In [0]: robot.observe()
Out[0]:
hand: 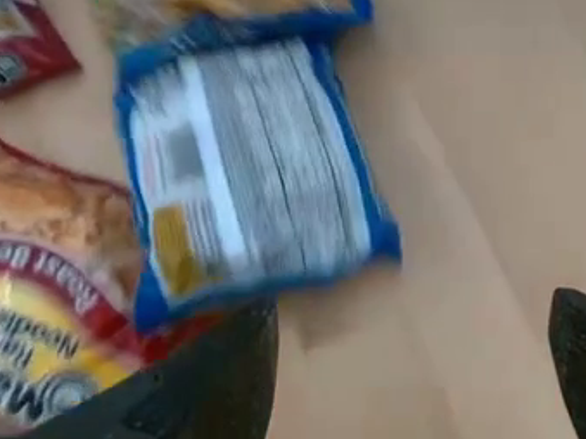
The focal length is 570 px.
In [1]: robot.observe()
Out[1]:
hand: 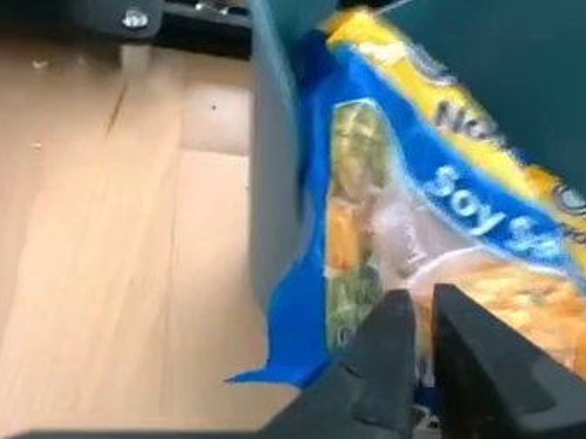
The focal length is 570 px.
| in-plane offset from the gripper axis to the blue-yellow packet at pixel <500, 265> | Right by 2 cm / up by 0 cm |
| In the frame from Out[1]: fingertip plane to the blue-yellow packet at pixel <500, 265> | 2 cm |
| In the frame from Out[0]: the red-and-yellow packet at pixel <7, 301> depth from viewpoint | 22 cm |
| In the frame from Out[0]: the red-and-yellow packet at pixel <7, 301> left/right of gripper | Left |
